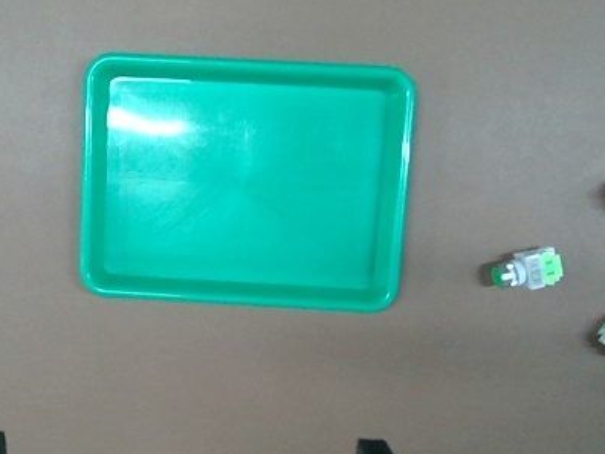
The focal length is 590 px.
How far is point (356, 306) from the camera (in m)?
0.628
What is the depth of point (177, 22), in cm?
61.8
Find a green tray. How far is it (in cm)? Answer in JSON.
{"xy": [246, 181], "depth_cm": 63.7}
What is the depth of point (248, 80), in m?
0.619
